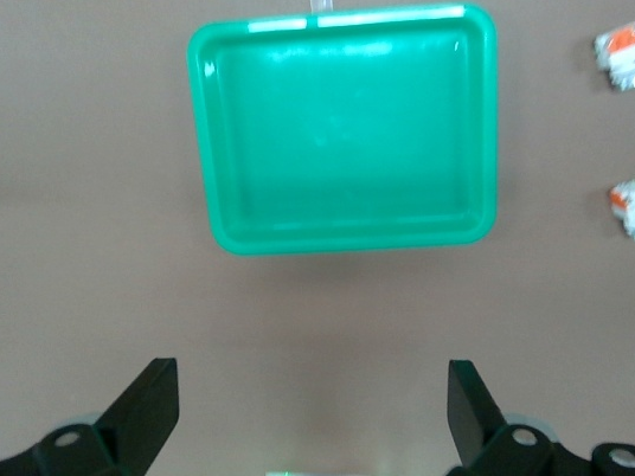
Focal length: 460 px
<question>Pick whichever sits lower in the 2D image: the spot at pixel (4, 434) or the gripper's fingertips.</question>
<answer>the spot at pixel (4, 434)</answer>
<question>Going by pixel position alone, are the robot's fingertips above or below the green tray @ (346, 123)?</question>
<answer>below</answer>
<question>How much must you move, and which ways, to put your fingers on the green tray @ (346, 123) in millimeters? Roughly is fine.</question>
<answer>13 millimeters to the right, then 115 millimeters up, then 388 millimeters forward</answer>
